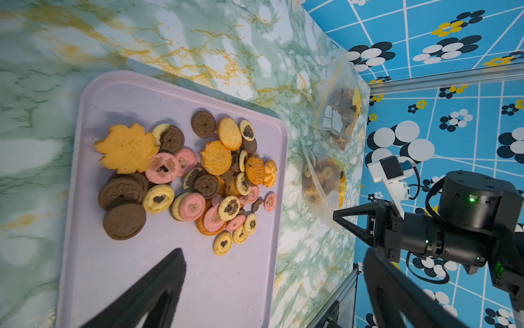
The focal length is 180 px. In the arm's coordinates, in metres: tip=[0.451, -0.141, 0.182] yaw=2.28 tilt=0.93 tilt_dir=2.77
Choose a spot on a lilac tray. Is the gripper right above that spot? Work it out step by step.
Lilac tray: at (215, 284)
Spot straight below the gripper: (159, 197)
Offset right in the picture ≈ 0.071 m
Offset up in the picture ≈ -0.140 m
Picture right, in the arm's axes = (cos(yaw), sin(yaw)) = (cos(2.28), sin(2.28)) = (-0.651, 0.759)
Picture up, in the arm's axes = (-sin(yaw), cos(yaw)) = (-0.759, -0.651)
Move = offset right × picture right + offset up × picture up = 0.071 × (-0.651, 0.759) + (-0.140) × (-0.759, -0.651) = (0.060, 0.145) m
New position = tip + move = (0.451, -0.141) + (0.060, 0.145) = (0.511, 0.004) m
Distance to move = √(0.060² + 0.145²) = 0.157 m
Lined up (within 0.02 m)? 0.157 ≥ 0.02, so no
